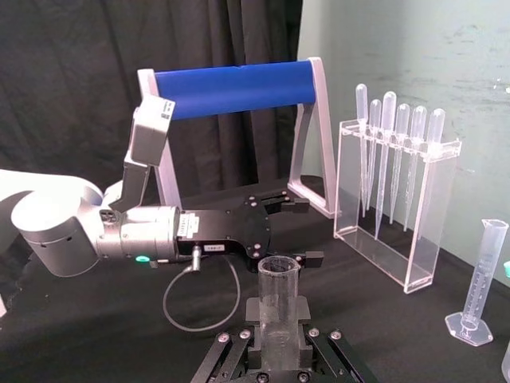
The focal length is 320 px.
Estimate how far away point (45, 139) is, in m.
1.030
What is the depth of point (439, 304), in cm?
37.6
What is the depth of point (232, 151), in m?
0.991
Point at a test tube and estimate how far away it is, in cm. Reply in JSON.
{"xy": [280, 303], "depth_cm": 14.2}
